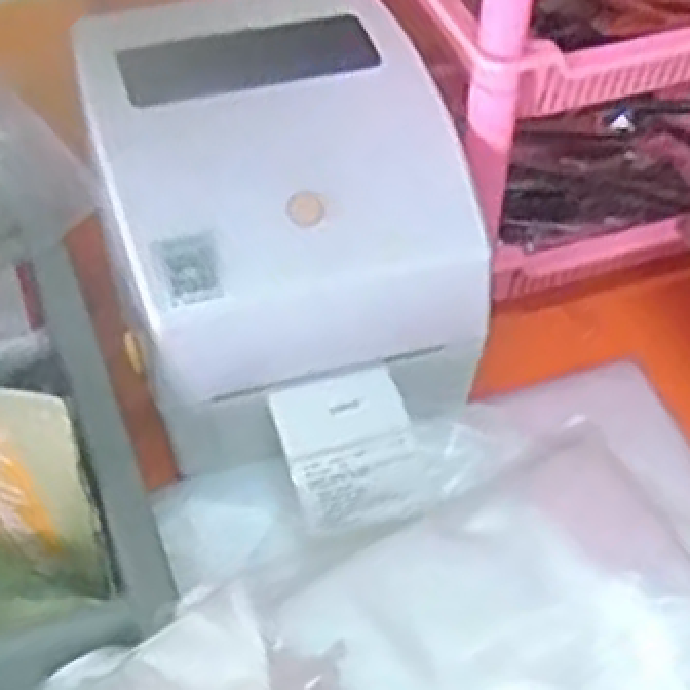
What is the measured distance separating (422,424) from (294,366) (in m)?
0.082

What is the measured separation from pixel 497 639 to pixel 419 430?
5.25 inches

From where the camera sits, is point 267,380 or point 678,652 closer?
point 678,652

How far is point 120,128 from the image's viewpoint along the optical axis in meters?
0.611

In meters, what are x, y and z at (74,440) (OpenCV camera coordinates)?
(-0.117, 0.042, 0.539)

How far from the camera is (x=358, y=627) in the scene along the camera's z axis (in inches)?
21.79

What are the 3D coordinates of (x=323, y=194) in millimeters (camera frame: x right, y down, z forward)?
(-10, -72, 598)

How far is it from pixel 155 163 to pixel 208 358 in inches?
3.81

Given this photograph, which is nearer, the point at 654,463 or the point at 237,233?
the point at 237,233

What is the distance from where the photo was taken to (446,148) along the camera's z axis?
613 millimetres

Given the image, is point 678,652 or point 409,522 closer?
point 678,652

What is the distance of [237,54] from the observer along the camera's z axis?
2.175 feet

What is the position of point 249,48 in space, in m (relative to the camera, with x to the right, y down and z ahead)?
(-0.050, -0.156, 0.665)

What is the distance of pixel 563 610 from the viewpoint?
0.557 m

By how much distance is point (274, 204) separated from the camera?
0.593 metres

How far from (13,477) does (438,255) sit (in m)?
0.224

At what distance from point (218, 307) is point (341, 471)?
0.319ft

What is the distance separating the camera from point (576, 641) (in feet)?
1.797

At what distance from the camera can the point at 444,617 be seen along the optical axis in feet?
1.836

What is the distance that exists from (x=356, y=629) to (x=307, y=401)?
0.117m

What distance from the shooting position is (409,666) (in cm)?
54.3
